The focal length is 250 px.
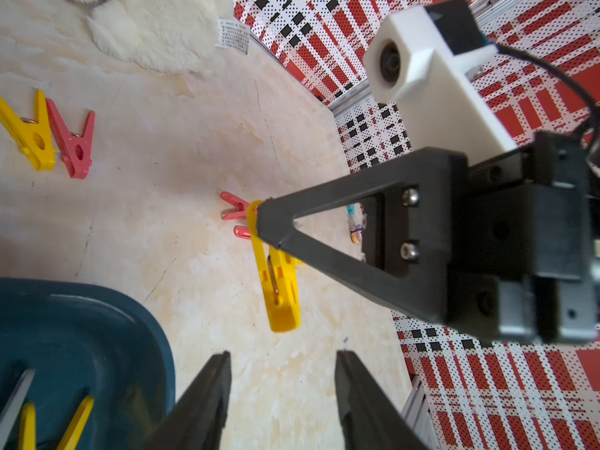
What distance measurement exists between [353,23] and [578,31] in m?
0.432

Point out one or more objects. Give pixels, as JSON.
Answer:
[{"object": "yellow clothespin", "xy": [278, 280]}]

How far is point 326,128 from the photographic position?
26.03 inches

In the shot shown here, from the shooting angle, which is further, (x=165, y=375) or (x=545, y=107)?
(x=545, y=107)

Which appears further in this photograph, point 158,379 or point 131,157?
point 131,157

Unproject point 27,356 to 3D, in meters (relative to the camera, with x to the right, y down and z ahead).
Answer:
(-0.149, 0.067, 0.127)

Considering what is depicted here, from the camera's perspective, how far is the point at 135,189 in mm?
208

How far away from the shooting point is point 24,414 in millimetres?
117

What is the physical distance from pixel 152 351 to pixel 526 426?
74.7 centimetres

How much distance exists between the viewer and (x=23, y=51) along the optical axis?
168 millimetres

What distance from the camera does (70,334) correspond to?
0.460ft

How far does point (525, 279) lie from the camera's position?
0.083m

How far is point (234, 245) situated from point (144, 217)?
10.0 centimetres

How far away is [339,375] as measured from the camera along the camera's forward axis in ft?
0.295

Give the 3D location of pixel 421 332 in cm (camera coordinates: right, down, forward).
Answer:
(29.7, 24.7, 65.0)

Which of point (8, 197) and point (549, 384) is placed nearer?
point (8, 197)

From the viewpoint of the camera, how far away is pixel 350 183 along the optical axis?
104mm

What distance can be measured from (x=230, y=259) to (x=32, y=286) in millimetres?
179
